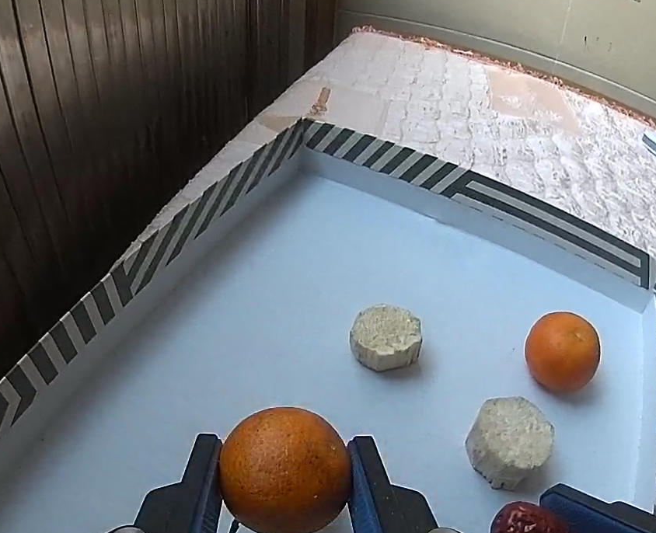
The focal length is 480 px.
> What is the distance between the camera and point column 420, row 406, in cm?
The image puts point column 420, row 406 at a depth of 17.6 centimetres.
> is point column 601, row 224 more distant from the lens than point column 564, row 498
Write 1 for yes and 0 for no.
1
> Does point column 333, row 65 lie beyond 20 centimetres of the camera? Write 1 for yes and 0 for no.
1
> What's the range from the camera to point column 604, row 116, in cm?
The camera's distance to point column 604, row 116 comes out to 47.7 centimetres.
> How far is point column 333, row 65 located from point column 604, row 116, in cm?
Straight-line distance, point column 333, row 65 to point column 604, row 116: 31.7 centimetres.
